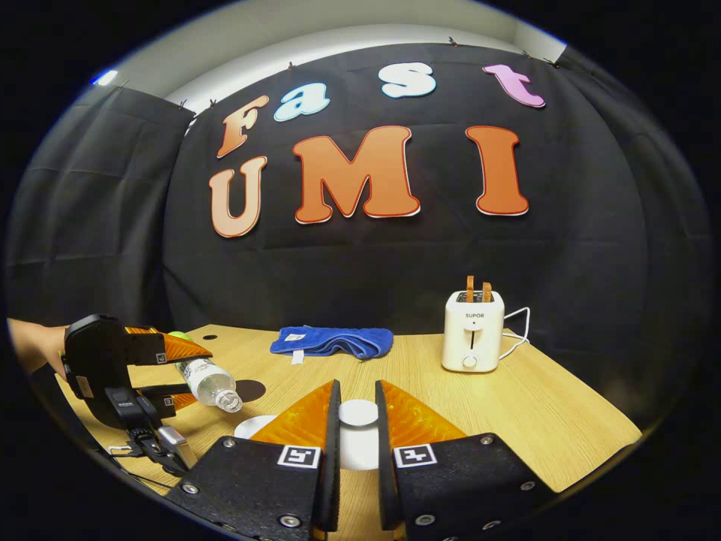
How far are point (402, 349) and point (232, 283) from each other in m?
0.627

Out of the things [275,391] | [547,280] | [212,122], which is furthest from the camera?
[212,122]

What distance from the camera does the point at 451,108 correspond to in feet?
1.662

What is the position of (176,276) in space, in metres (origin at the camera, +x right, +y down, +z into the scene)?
(-0.837, 0.022, 0.853)

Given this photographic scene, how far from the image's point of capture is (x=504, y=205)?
1.640 ft

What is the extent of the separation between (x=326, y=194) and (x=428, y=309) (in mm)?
458

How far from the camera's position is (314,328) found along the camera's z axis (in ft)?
2.269

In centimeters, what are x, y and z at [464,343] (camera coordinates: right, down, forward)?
(19.7, 15.3, 40.1)

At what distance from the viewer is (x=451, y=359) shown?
422 mm

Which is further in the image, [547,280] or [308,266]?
[308,266]

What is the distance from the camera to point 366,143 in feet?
1.938

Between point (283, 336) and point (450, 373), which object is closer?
point (450, 373)

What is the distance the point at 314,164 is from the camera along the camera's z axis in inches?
25.31

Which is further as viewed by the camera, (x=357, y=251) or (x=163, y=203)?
(x=163, y=203)

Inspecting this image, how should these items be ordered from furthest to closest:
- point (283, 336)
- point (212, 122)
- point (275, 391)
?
point (212, 122)
point (283, 336)
point (275, 391)

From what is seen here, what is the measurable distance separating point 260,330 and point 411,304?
1.755 ft

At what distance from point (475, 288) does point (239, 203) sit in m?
0.813

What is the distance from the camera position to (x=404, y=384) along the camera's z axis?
0.407 m

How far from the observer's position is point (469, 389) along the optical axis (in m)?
0.345

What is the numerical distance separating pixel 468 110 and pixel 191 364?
0.884 meters

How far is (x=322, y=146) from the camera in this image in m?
0.631

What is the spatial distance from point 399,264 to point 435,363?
0.966 feet

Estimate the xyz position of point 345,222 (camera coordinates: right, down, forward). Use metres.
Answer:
(-0.039, -0.147, 0.635)
